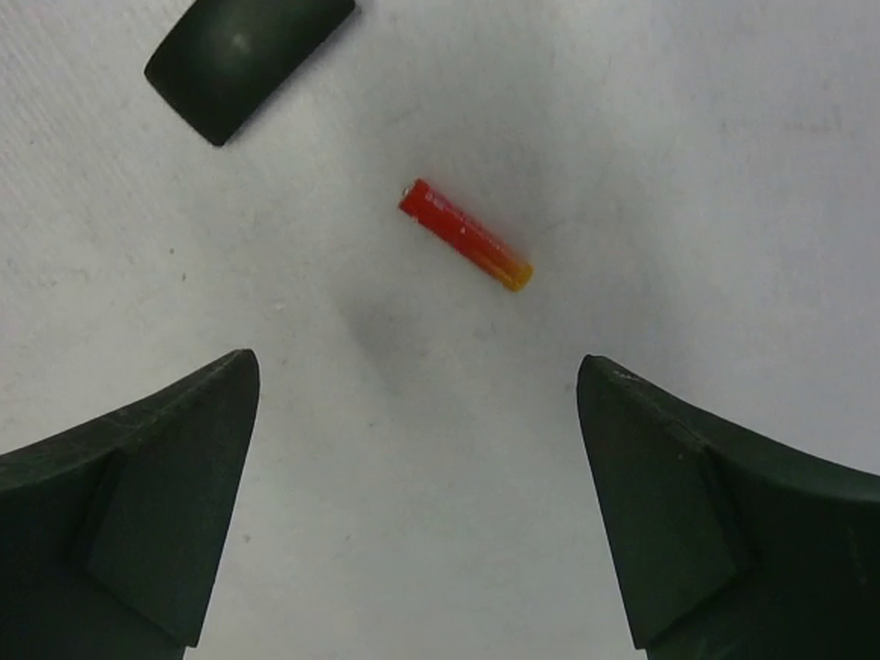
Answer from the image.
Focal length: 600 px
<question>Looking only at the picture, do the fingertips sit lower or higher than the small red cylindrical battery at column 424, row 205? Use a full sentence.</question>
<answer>In the picture, the fingertips appear lower than the small red cylindrical battery at column 424, row 205.</answer>
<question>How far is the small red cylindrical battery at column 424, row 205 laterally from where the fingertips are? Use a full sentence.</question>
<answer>Seen from the wrist camera, the small red cylindrical battery is offset from the fingertips by 0.1 in right.</answer>
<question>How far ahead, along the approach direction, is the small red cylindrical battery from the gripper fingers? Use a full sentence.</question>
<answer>The approach depth from the fingertips to the small red cylindrical battery is about 1.8 in.</answer>
